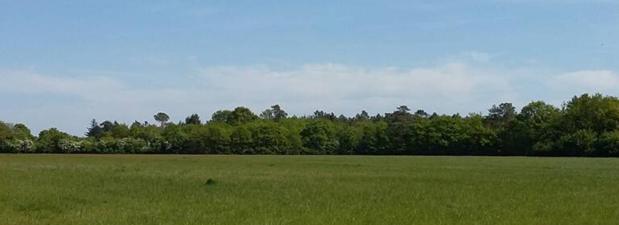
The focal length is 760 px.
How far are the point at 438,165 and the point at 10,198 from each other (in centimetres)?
4440

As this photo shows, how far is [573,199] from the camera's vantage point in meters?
26.8

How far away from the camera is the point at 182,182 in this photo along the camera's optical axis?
34.8 metres

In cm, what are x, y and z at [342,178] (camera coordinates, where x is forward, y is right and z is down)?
(4114, 182, 359)

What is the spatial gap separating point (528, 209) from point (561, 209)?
3.36 feet

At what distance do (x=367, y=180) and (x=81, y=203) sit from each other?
59.6 ft

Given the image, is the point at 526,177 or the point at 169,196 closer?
the point at 169,196

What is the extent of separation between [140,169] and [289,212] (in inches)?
1160

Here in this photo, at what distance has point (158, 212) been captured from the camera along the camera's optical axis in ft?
69.8

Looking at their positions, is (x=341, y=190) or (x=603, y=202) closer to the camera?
(x=603, y=202)

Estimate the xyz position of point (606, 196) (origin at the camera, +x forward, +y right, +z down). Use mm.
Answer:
(28488, 11305, 3192)

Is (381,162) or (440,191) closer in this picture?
(440,191)

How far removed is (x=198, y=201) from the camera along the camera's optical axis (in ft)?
81.7

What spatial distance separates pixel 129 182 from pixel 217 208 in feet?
40.3

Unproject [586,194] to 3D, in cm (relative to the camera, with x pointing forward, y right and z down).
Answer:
(2922, 1078, 321)

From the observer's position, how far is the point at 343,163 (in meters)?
71.4

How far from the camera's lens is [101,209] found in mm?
22208

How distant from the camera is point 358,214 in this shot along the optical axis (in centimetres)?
2119

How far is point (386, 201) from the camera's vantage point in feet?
84.1

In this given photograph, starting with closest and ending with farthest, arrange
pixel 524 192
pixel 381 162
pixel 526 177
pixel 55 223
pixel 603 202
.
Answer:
pixel 55 223, pixel 603 202, pixel 524 192, pixel 526 177, pixel 381 162

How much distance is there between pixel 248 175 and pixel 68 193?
16.1 m

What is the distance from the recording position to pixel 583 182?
36.7 meters

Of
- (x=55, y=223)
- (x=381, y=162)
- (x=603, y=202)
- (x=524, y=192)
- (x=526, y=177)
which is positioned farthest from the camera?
(x=381, y=162)
